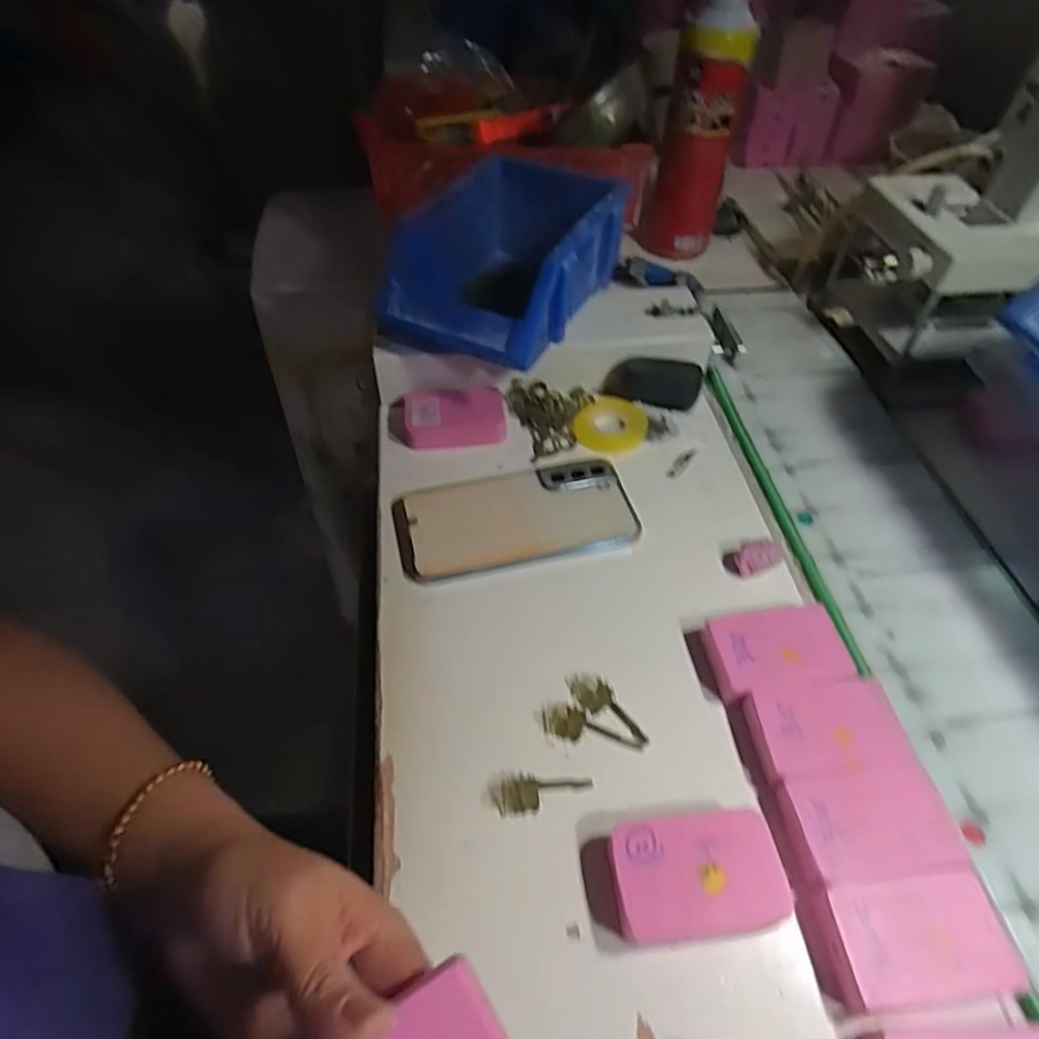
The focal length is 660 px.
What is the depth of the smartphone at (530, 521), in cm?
43.0
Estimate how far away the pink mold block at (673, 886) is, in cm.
29.0
